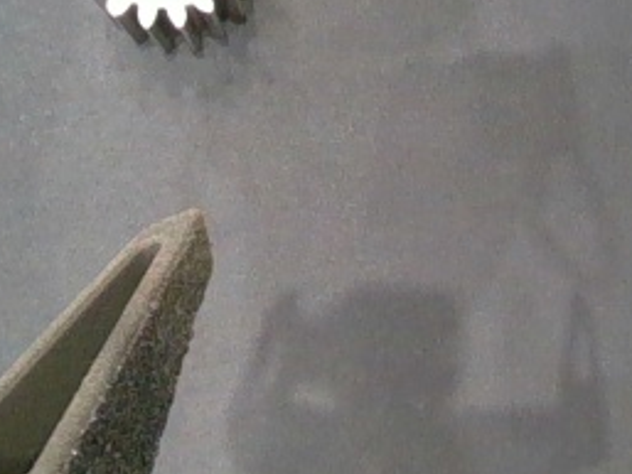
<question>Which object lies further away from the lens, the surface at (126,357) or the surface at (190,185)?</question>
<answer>I'd go with the surface at (190,185).</answer>
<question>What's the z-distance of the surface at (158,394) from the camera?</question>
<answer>Looks like 11.3 centimeters.</answer>
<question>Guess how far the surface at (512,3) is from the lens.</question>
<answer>28.5 centimeters from the camera.</answer>
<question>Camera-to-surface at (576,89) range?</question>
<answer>I'd say 28.2 centimeters.</answer>
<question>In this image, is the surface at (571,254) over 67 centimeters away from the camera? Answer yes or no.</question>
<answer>No</answer>
